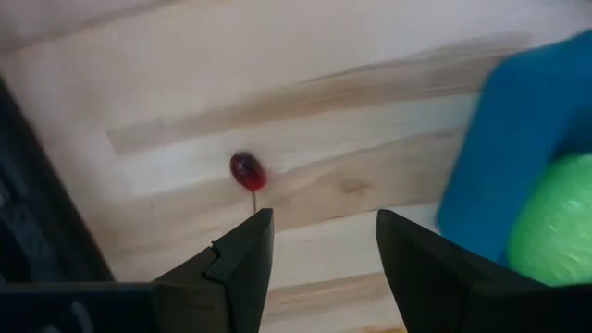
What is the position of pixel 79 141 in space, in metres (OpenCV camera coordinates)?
(-0.135, -0.017, 0.182)

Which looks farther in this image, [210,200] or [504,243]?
[210,200]

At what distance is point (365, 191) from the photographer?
181 millimetres

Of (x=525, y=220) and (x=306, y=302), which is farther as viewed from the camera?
(x=306, y=302)

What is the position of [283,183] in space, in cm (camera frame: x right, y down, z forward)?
(-0.9, 0.9, 18.3)

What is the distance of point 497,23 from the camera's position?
14.4 centimetres

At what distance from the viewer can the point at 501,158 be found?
14.2 centimetres

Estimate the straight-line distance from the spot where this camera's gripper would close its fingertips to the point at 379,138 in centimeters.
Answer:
7.8

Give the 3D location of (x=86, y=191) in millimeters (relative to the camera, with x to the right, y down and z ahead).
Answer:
(-139, 15, 194)

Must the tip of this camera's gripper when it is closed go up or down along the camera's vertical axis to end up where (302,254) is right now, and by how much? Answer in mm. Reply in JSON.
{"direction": "down", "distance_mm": 38}

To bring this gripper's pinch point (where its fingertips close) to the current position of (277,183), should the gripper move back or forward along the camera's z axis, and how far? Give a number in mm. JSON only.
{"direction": "forward", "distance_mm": 73}

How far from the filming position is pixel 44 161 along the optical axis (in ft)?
0.608

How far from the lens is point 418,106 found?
0.529ft

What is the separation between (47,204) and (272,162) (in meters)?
0.142

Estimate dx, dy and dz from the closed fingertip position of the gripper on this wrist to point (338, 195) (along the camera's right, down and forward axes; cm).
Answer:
(1.4, -0.3, 7.4)

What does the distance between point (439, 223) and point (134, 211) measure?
19.4 centimetres

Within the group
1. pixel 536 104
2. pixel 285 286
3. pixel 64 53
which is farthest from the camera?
pixel 285 286

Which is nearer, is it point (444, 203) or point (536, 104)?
point (536, 104)

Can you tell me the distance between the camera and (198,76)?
0.163m

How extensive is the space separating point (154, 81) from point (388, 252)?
5.90 inches

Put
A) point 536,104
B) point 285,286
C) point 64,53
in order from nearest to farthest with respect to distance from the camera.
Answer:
point 536,104 → point 64,53 → point 285,286

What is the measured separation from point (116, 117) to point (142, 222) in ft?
0.231

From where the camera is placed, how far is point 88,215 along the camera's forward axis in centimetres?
20.1

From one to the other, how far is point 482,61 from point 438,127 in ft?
0.125

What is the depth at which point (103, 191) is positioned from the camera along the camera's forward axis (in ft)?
0.634

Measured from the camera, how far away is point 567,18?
14.2 centimetres
